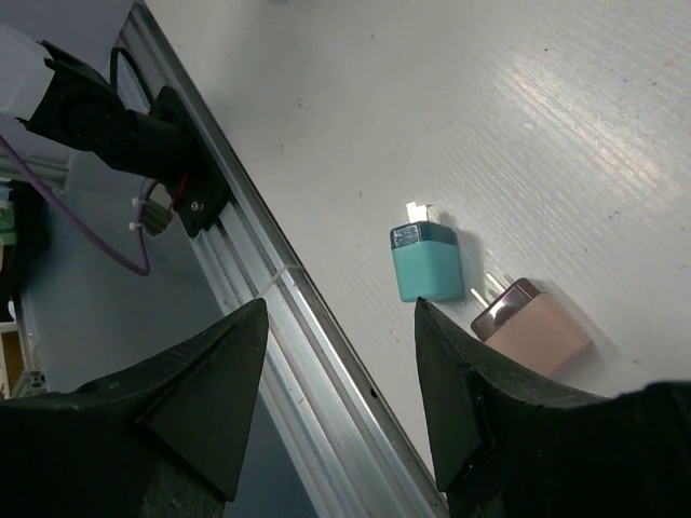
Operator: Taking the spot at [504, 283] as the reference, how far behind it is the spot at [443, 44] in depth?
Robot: approx. 4.0 centimetres
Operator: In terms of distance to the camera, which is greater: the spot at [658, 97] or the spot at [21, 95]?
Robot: the spot at [21, 95]
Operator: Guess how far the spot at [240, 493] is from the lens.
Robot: approx. 36.9 centimetres
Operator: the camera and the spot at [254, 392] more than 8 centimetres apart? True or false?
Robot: true
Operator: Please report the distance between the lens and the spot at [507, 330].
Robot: approx. 22.0 centimetres
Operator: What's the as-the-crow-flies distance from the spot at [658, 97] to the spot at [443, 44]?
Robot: approx. 13.7 centimetres
